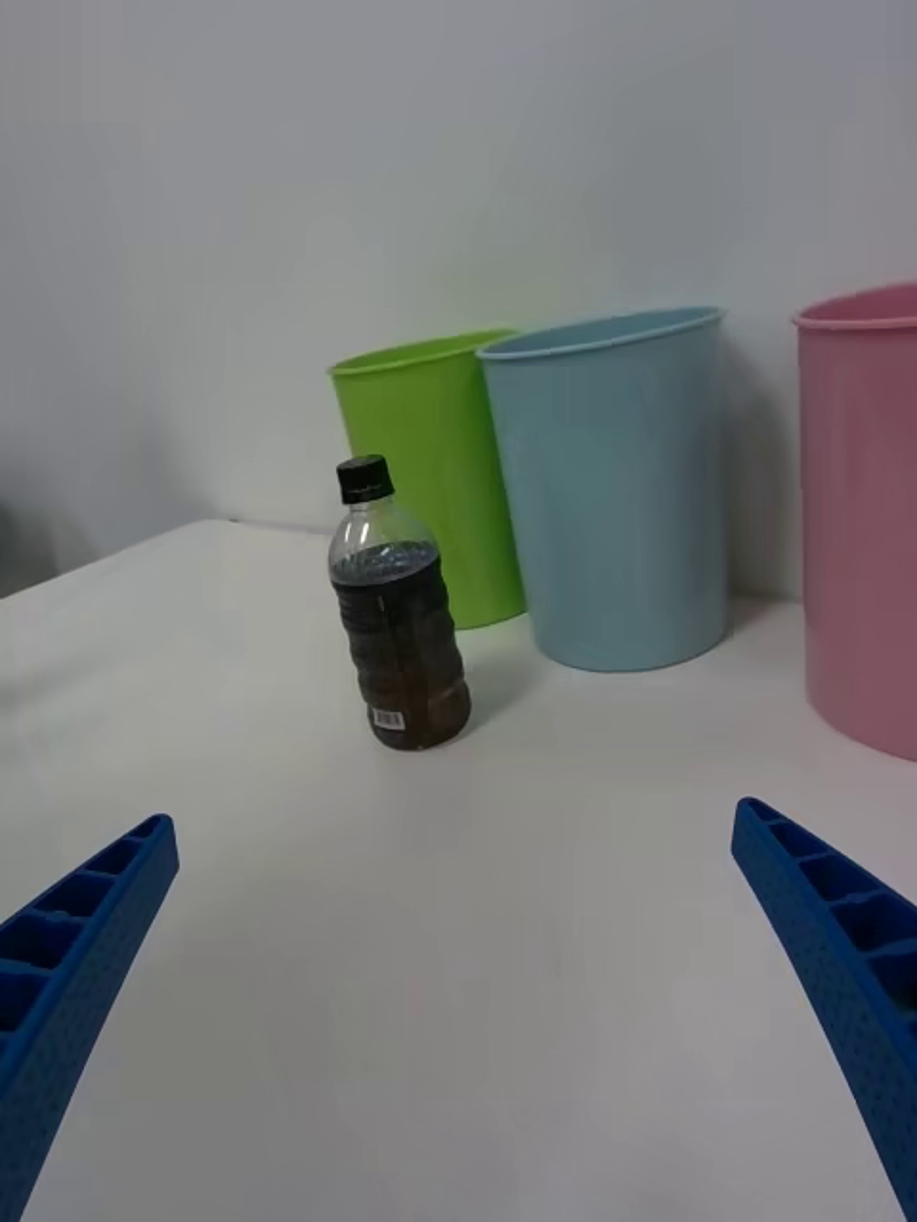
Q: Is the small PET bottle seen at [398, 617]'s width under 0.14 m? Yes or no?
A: yes
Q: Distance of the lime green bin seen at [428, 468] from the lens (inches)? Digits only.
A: 22.3
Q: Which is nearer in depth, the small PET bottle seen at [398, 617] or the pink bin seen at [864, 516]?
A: pink bin
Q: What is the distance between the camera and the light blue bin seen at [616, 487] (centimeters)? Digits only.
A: 46.3
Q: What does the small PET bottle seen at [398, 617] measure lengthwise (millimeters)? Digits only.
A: 185
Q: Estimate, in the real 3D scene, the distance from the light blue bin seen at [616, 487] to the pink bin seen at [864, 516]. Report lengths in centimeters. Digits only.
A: 14.7
